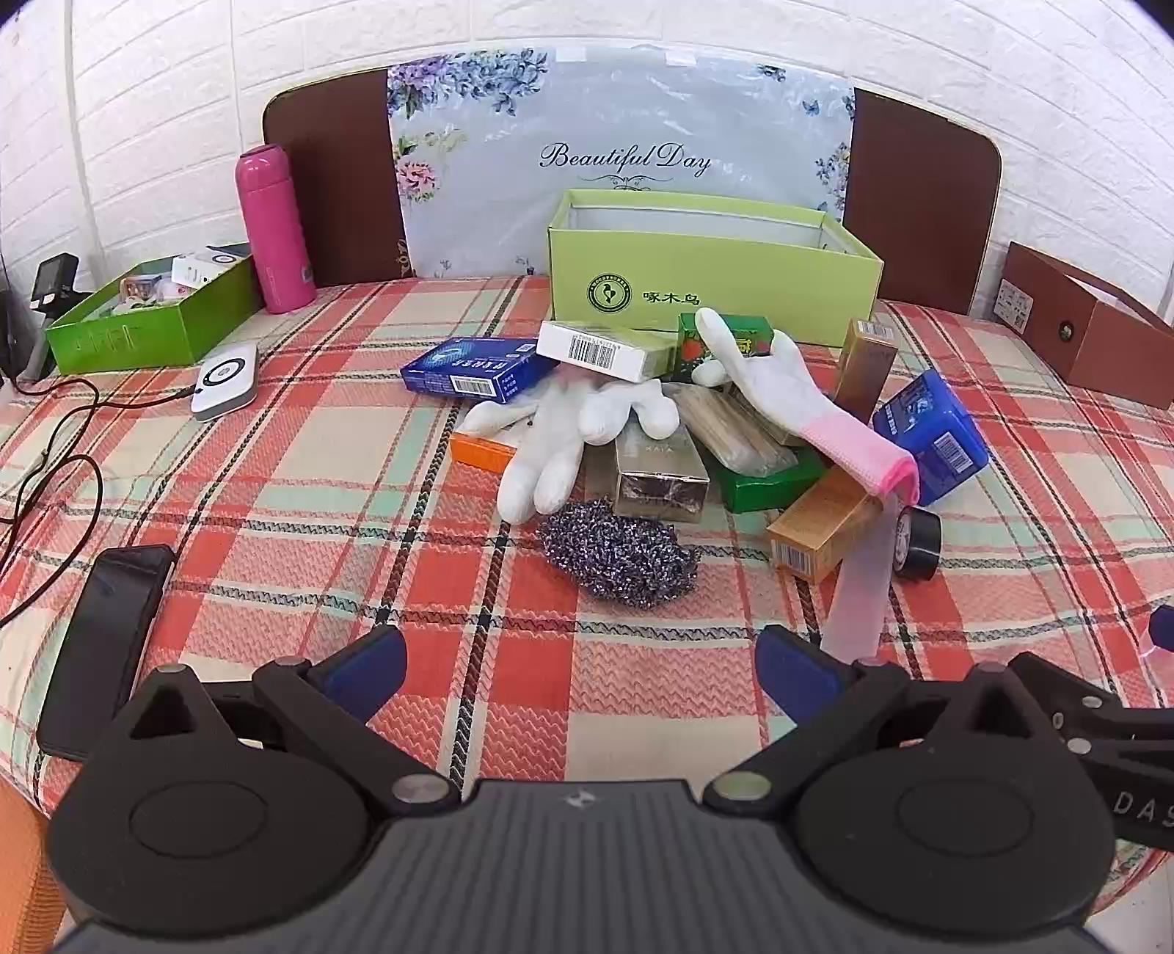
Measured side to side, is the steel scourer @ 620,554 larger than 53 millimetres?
no
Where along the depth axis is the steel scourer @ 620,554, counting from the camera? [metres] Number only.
0.231
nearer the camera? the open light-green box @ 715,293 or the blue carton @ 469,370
blue carton
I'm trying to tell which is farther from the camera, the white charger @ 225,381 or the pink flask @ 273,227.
pink flask
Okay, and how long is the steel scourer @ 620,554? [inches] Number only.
3.0
